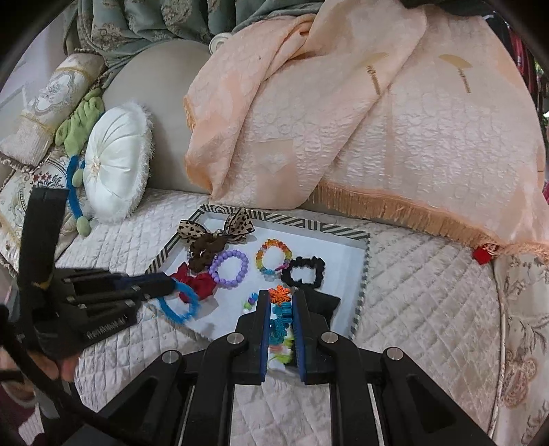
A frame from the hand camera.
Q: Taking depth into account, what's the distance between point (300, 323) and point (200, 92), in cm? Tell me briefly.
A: Straight-line distance, point (300, 323) to point (200, 92): 50.4 cm.
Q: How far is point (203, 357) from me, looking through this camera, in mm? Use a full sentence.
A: Point (203, 357) sits 68 mm from the camera.
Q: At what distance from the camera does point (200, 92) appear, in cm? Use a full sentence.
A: The distance from the camera to point (200, 92) is 36.8 cm.
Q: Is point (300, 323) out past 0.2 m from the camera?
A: No.
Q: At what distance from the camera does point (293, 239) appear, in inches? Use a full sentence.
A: From where the picture was taken, point (293, 239) is about 14.3 in away.
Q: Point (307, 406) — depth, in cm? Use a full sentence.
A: Looking through the camera, point (307, 406) is about 18.7 cm away.
